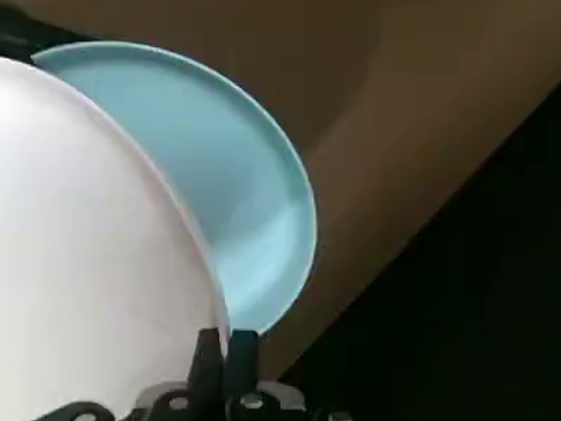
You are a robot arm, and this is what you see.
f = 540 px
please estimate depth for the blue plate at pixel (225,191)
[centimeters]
~27.9 cm
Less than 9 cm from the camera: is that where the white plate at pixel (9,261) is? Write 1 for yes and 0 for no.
0
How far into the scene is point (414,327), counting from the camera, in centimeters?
~64.9 cm
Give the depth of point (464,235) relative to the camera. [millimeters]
~623 mm
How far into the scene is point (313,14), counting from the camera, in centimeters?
~32.5 cm
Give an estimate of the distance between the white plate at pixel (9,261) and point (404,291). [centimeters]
~54.4 cm
